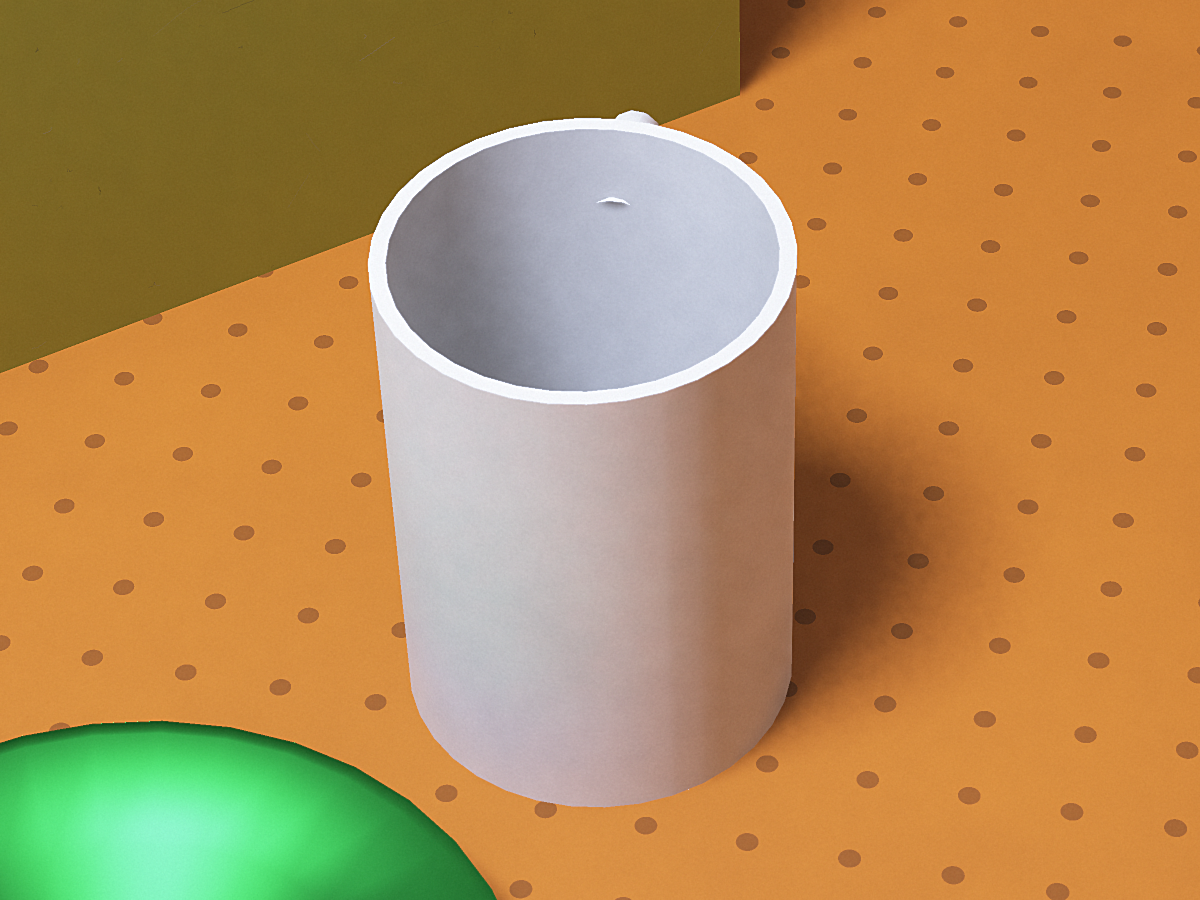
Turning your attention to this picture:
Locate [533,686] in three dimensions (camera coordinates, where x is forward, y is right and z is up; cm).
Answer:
(64.1, -1.2, -4.3)

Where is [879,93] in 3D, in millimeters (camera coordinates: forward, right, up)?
(810, 64, 82)

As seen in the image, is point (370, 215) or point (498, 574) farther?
point (370, 215)

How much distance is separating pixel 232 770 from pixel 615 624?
0.08 m

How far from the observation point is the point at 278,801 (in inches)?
25.43

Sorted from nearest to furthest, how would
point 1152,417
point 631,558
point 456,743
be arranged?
point 631,558
point 456,743
point 1152,417

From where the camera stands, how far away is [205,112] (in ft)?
2.41

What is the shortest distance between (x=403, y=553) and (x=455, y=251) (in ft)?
0.18

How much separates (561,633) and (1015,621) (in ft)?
0.36

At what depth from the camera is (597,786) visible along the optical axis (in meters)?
0.66

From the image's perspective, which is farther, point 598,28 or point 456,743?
point 598,28

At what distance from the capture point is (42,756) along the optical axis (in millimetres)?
651

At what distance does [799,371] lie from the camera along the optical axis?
74.5 centimetres

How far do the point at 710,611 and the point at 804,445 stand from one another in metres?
0.10

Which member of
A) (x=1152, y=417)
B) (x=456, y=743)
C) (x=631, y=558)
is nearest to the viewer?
(x=631, y=558)

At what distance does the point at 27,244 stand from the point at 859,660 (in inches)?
7.67

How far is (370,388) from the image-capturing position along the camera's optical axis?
2.446ft

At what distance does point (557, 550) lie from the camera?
0.61 meters

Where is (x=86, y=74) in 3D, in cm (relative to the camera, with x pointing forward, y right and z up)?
(71.3, -10.4, 7.6)

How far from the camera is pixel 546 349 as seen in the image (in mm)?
676

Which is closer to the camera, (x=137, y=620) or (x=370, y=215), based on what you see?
(x=137, y=620)

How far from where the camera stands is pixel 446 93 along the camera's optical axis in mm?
766
